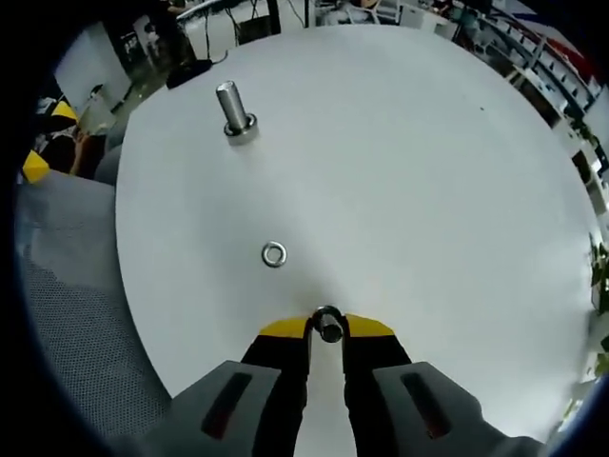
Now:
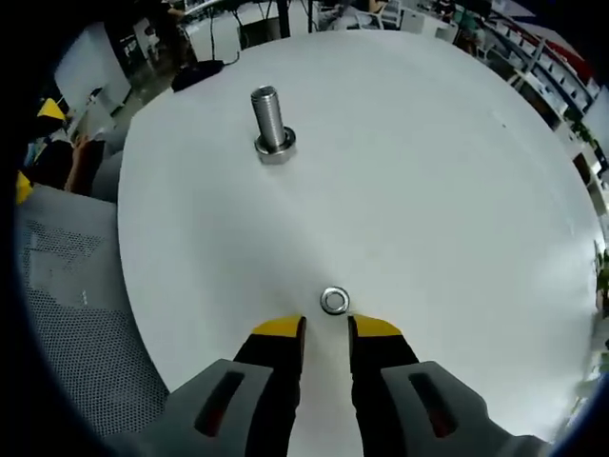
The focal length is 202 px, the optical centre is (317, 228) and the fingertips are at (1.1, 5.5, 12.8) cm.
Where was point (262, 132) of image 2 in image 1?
[228, 118]
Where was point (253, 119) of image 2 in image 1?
[220, 108]
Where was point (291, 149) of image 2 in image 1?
[254, 131]
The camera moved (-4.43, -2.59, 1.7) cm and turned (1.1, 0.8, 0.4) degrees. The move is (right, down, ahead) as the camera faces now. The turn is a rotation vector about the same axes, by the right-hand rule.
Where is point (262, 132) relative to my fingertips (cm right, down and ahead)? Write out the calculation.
Same point in image 1: (228, 118)
Lens distortion: too large to triangulate
Depth by eye ≈ 14.1 cm
Right of the camera ≈ -4.4 cm
Down from the camera ≈ -7.5 cm
Offset = (right, down, depth) - fingertips = (-4.4, -7.5, 14.1) - (1.1, 5.5, 12.8) = (-5.5, -13.0, 1.3) cm
Between the fingers? no
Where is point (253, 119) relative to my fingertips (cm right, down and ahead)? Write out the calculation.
Same point in image 1: (220, 108)
Lens distortion: too large to triangulate
Depth by eye ≈ 19.2 cm
Right of the camera ≈ -7.1 cm
Down from the camera ≈ -12.0 cm
Offset = (right, down, depth) - fingertips = (-7.1, -12.0, 19.2) - (1.1, 5.5, 12.8) = (-8.2, -17.5, 6.4) cm
Between the fingers? no
